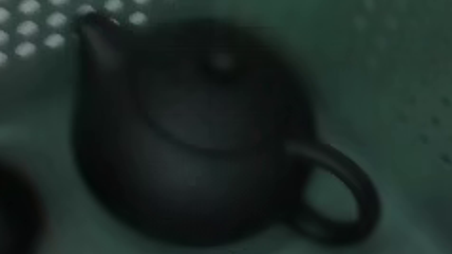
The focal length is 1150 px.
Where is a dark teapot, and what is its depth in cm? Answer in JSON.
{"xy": [200, 148], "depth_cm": 35.6}
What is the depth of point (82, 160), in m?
0.38
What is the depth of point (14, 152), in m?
0.39
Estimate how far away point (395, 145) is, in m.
0.40
